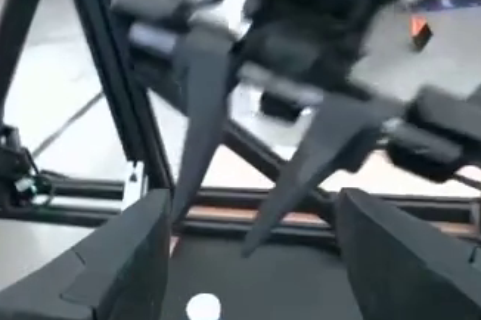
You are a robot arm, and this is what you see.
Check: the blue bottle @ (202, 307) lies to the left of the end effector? Yep.
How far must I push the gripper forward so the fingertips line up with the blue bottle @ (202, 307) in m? 0.218
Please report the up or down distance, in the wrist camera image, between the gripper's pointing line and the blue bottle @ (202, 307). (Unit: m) 0.222 down
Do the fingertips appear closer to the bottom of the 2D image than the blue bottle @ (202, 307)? Nope.
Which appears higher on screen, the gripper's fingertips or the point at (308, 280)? The gripper's fingertips.
